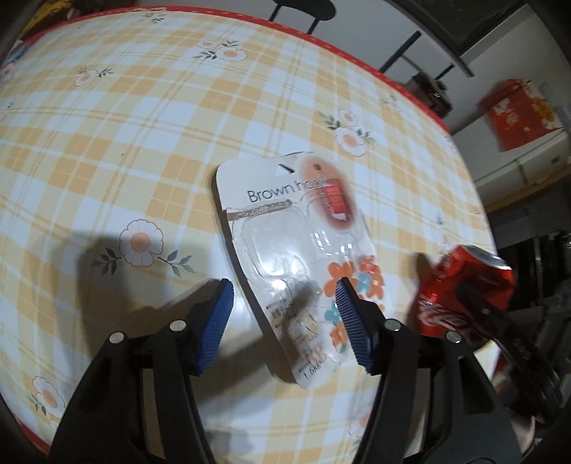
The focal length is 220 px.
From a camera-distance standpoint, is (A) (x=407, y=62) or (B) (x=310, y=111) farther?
(A) (x=407, y=62)

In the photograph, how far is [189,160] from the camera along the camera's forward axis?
140mm

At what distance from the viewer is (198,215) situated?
0.13 m

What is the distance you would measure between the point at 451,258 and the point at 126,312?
0.827 ft

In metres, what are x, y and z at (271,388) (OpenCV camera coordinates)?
(-0.010, 0.104, 0.116)

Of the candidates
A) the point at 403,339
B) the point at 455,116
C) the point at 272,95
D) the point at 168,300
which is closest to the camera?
the point at 403,339

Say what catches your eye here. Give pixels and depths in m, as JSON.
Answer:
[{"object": "yellow checked tablecloth", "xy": [106, 142], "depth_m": 0.117}, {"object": "can", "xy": [447, 292], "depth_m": 0.153}]

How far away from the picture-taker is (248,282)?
0.13 meters

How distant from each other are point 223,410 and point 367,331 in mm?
108

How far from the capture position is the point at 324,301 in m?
0.14

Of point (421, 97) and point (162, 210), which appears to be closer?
point (162, 210)

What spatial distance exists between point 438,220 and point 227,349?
0.28 metres

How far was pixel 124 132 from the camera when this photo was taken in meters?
0.12

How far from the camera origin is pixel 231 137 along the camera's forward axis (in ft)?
0.52

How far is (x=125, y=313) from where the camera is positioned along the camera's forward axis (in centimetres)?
9.8

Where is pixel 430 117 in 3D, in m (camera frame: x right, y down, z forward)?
(0.308, -0.237, 0.351)

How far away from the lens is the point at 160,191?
0.13 meters

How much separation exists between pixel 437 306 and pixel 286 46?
36.8 cm
